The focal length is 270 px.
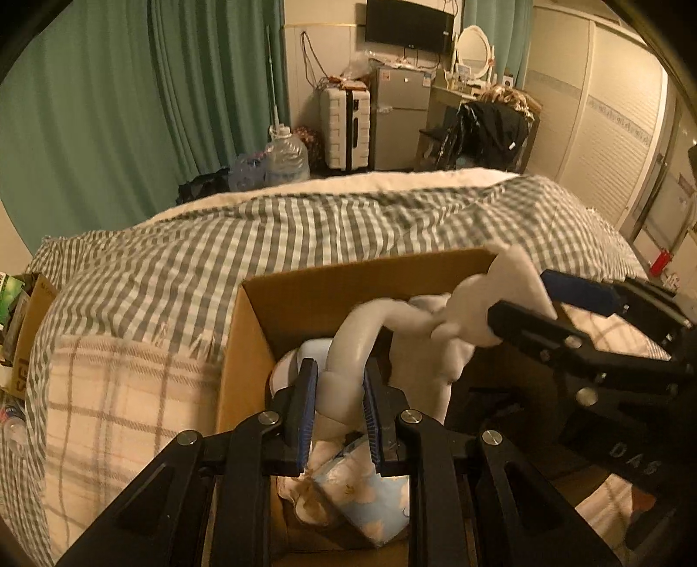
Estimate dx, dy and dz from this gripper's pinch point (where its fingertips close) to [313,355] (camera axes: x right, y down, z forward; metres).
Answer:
(-0.019, 0.009, 0.076)

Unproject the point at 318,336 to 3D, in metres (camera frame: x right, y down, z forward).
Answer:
(-0.016, 0.031, 0.216)

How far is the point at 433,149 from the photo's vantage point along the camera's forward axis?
1.237 meters

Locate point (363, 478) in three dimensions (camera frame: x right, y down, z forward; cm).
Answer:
(1.6, 11.7, 14.6)

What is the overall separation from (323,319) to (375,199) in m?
0.265

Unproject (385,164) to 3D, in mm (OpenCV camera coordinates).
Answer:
(347, -971, 1757)

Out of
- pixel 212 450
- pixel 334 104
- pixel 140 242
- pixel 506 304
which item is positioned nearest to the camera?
pixel 212 450

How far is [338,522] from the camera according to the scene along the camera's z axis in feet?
0.456

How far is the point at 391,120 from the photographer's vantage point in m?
1.492

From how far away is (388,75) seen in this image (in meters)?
1.246

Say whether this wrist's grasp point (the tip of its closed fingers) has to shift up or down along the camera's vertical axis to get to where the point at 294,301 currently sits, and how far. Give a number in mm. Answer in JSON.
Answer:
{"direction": "up", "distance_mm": 33}

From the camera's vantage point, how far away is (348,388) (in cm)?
10.8

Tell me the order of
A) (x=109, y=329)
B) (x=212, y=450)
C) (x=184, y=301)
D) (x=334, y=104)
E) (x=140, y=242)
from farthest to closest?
(x=334, y=104) → (x=140, y=242) → (x=184, y=301) → (x=109, y=329) → (x=212, y=450)

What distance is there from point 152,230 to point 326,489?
394 mm

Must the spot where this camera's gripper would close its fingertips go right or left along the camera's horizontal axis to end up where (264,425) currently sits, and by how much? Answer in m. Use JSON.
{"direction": "left", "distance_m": 0.022}

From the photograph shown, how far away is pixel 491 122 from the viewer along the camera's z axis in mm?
907

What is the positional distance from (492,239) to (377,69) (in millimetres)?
1662

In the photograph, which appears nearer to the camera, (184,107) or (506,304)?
(506,304)

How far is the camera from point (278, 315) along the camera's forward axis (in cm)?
19.5

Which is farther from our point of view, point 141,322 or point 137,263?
point 137,263

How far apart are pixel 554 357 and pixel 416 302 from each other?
114 mm

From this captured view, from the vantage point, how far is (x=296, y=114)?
5.507 ft

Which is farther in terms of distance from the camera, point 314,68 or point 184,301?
point 314,68

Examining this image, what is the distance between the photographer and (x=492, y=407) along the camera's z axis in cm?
17.5

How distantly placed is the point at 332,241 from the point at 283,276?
5.98 inches

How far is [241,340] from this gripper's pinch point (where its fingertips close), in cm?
6.5

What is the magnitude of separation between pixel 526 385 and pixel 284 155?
151.2 centimetres
